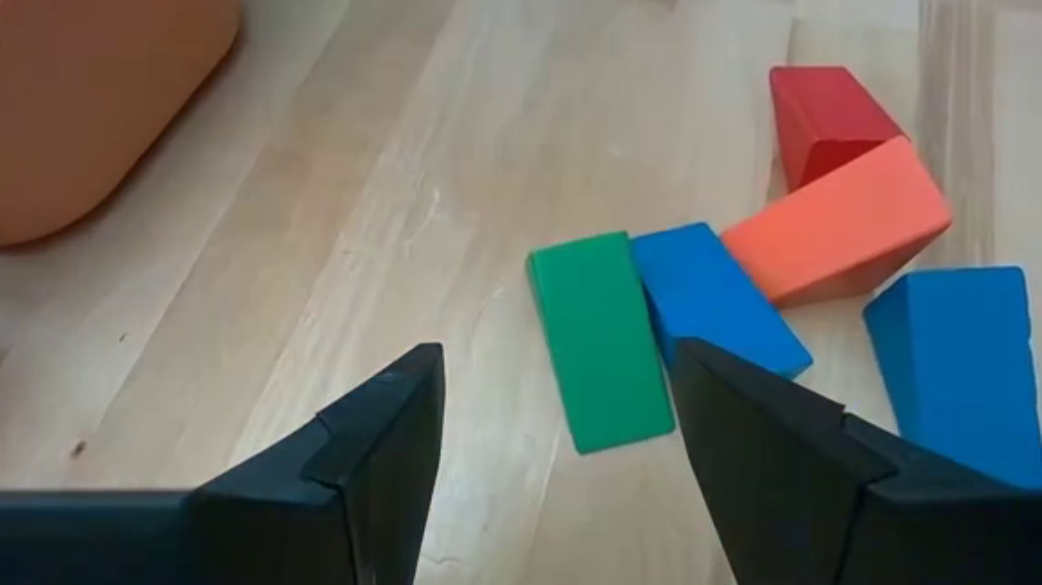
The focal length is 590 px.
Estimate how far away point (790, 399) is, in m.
0.08
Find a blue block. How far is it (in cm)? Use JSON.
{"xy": [948, 320], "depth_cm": 15.7}
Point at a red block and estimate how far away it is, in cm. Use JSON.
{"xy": [837, 123], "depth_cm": 18.8}
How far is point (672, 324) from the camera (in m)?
0.16
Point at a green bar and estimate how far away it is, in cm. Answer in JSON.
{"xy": [584, 275], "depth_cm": 17.3}
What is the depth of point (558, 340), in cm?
17.2
